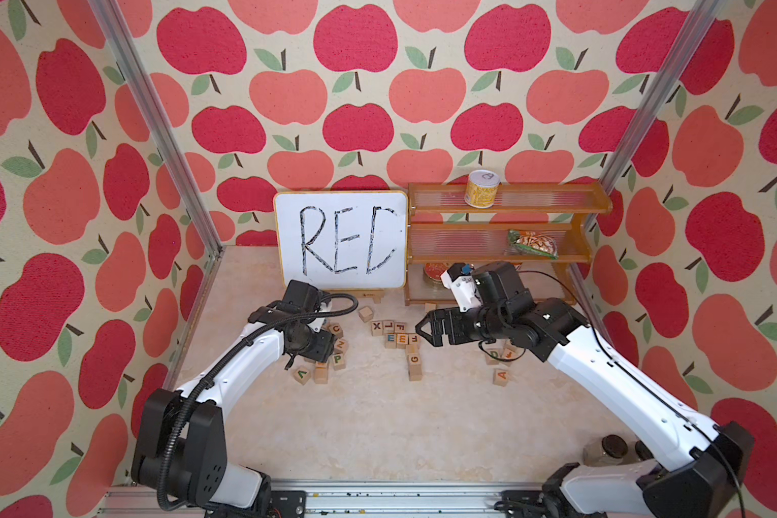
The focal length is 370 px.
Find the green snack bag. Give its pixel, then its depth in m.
(535, 241), 0.955 m
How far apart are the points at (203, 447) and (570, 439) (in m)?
0.796
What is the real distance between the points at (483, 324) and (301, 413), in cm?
51.2
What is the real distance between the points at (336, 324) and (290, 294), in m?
0.335
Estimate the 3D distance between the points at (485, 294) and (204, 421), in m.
0.432
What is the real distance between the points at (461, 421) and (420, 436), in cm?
10.6
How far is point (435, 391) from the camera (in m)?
0.919
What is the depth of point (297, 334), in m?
0.653
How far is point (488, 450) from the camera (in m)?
0.832
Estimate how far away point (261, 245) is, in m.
1.257
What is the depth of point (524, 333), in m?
0.521
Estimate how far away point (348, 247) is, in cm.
100.4
